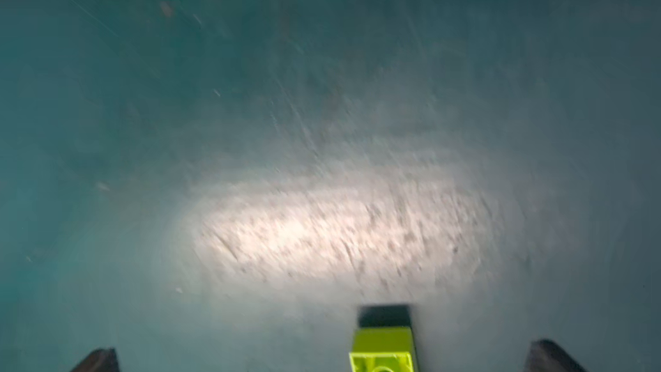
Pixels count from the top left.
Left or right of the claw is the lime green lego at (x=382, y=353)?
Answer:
right
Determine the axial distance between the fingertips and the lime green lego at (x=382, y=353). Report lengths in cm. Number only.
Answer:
8.5
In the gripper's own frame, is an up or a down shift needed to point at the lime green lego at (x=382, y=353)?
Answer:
down
